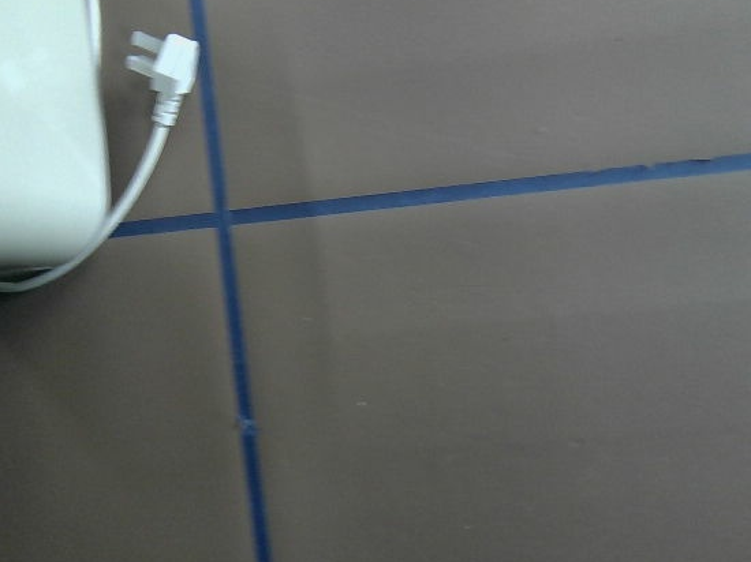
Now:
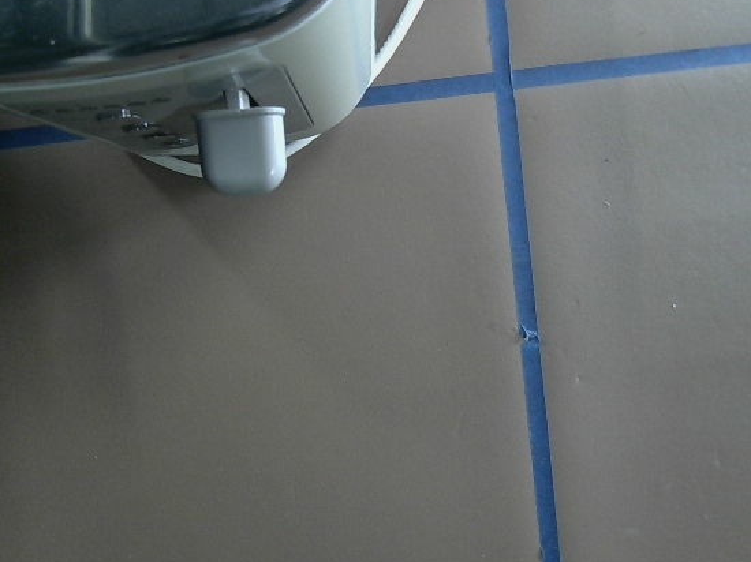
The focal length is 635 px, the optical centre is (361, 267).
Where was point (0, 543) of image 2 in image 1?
out of view
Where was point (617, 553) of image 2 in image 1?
out of view
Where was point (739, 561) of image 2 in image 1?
out of view
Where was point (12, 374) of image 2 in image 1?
out of view
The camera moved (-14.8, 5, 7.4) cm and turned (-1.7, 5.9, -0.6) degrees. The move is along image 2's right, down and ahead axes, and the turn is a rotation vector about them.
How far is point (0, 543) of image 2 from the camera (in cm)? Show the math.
In image 1: out of view, so can't triangulate
Depth by eye ≈ 34.7 cm
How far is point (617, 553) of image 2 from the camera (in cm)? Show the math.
In image 1: out of view, so can't triangulate
Depth by eye ≈ 34.1 cm
